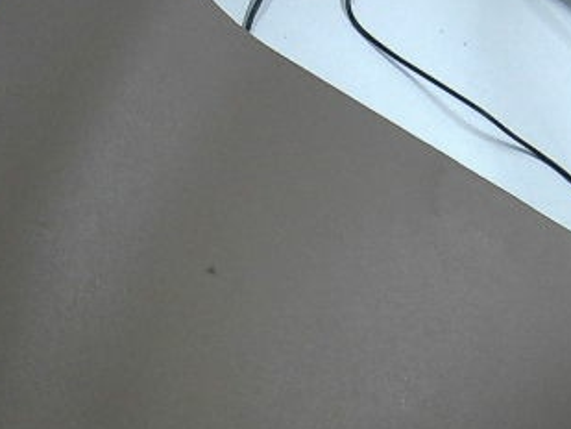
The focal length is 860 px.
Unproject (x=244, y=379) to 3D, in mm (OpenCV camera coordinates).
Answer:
(-15, 59, 303)

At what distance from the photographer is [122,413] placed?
0.278m

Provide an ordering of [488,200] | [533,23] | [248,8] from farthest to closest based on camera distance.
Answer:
[533,23] > [248,8] > [488,200]

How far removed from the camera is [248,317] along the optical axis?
316 mm

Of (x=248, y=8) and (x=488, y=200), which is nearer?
(x=488, y=200)

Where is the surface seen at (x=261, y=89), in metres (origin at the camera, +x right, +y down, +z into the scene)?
(-0.010, -0.052, 0.373)

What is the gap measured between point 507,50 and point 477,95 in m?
0.061

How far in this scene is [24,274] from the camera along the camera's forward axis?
287 millimetres

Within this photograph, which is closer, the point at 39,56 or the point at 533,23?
the point at 39,56

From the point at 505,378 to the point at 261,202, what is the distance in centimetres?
12.6

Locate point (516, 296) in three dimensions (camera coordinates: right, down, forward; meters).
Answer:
(0.103, 0.037, 0.380)

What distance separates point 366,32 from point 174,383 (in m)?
0.356

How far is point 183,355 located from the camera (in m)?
0.297

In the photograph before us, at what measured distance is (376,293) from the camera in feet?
1.139

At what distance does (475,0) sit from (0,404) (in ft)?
1.643

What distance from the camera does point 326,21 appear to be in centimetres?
57.3

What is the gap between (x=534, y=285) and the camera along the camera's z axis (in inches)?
15.27

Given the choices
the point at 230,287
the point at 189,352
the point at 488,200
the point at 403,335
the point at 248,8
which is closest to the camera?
the point at 189,352

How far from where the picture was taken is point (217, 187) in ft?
1.110

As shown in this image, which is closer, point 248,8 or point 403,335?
point 403,335

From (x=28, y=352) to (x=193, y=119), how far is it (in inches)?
4.72

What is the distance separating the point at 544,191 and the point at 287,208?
29.5 cm

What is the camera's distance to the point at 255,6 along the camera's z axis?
1.803 feet
